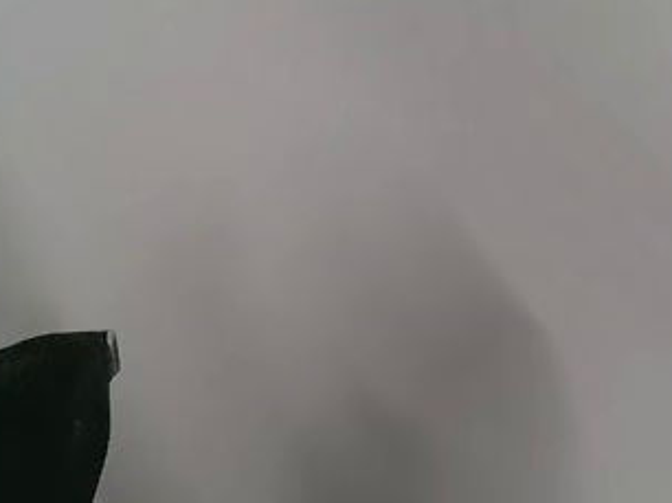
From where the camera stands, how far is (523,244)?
0.450 feet

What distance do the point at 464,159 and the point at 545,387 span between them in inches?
1.57

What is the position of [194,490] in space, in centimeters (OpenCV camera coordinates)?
(-2.0, 3.4, 12.4)

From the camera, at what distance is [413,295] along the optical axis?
134mm

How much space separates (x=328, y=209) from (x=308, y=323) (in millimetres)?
19

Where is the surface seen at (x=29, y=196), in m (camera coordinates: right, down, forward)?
(-0.048, -0.008, 0.138)

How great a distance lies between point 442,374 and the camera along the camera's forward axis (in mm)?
130

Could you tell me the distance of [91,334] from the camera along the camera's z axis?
100 mm

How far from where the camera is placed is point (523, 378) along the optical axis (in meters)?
0.129

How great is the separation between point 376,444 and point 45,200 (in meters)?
0.064

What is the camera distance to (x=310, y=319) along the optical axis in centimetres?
13.3

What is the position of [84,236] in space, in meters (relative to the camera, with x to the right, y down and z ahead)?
(-0.039, -0.002, 0.136)

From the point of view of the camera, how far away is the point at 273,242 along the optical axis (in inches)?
5.38

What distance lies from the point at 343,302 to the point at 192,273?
24 mm

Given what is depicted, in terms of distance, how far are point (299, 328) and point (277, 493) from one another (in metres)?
0.025

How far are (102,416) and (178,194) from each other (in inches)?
1.99

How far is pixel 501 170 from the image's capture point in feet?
0.467

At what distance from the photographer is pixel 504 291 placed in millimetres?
134
